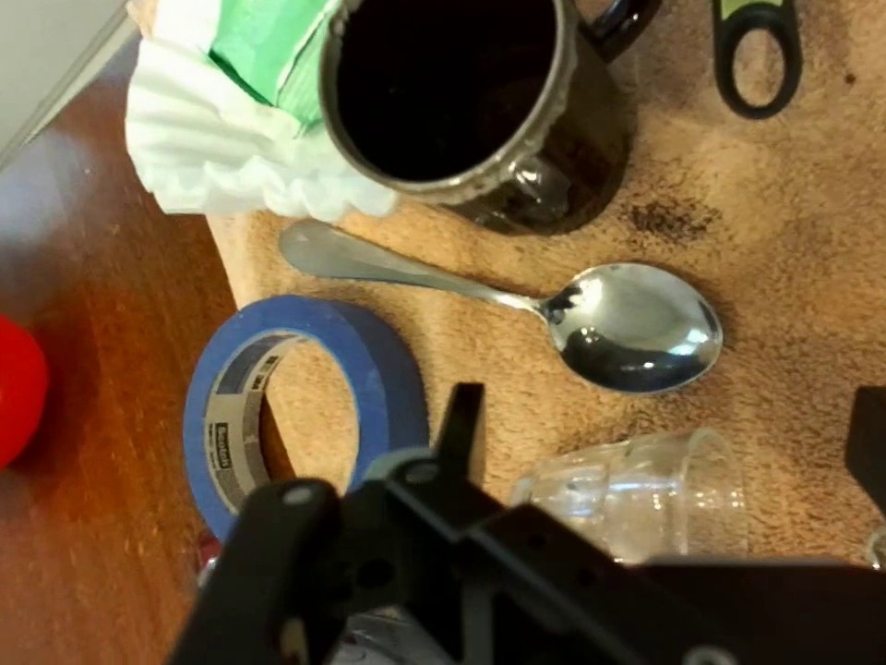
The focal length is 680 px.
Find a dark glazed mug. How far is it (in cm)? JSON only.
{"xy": [472, 95], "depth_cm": 22.7}
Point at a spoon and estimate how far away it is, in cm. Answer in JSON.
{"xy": [631, 321], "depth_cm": 22.2}
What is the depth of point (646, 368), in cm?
22.0
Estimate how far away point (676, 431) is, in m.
0.23
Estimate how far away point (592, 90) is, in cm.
19.3
